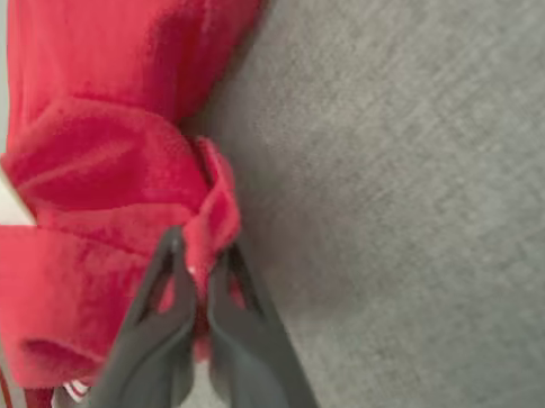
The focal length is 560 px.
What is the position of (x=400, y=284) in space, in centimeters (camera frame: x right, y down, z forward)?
(2.2, 1.4, 10.4)

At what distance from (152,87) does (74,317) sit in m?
0.053

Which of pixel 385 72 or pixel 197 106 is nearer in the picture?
pixel 385 72

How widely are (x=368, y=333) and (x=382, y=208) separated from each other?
25 millimetres

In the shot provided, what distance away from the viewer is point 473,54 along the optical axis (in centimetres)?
8.9

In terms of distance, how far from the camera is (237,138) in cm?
14.5

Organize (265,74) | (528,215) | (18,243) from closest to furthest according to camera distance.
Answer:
1. (528,215)
2. (18,243)
3. (265,74)

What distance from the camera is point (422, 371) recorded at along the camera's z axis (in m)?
0.102

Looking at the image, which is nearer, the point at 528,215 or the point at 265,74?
the point at 528,215

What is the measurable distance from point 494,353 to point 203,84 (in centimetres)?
8.9

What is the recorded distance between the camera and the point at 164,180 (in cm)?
11.8

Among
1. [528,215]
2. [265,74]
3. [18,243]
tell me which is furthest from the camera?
[265,74]

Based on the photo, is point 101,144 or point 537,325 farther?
point 101,144

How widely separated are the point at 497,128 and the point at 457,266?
0.074 ft

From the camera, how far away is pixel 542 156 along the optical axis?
82 mm

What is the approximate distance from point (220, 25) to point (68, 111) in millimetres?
38

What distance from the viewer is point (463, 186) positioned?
9.2cm

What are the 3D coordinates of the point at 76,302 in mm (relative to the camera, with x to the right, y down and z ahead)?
(-40, 20, 108)

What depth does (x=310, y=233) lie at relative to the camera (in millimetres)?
124

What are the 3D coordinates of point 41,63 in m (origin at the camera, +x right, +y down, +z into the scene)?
(-0.057, -0.035, 0.130)

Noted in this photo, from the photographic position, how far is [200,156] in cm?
12.9

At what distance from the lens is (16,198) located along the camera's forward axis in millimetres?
103

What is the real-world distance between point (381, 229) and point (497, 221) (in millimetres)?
23
